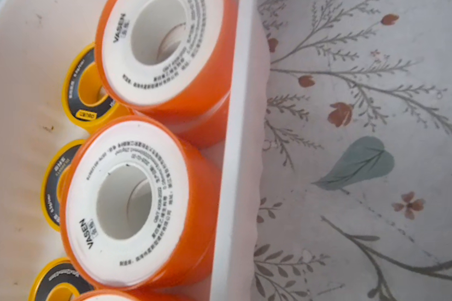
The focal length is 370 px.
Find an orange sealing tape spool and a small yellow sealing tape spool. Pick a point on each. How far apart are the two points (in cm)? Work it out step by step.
Orange sealing tape spool: at (162, 176), depth ≈ 15.5 cm
Small yellow sealing tape spool: at (89, 105), depth ≈ 22.9 cm
Difference in the image plane ≈ 6.8 cm
Depth difference = 22.9 − 15.5 = 7.4 cm
Total distance = √(difference in the image plane² + depth difference²) = √(6.8² + 7.4²) = 10.0 cm
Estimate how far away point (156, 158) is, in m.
0.158
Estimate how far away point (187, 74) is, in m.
0.160
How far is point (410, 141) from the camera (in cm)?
16.1
